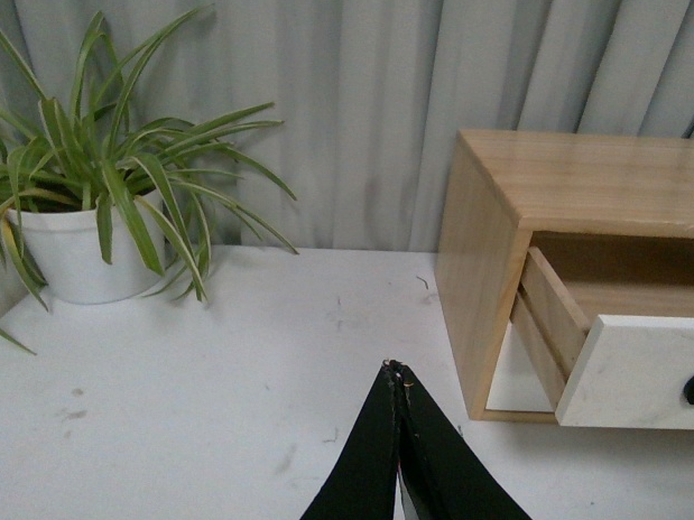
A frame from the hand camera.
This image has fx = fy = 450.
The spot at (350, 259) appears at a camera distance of 68.2 cm.
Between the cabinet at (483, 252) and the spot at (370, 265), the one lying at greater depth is the spot at (370, 265).
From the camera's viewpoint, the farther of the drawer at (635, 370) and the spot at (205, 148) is the spot at (205, 148).
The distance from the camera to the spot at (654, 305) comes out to 37.1 cm.
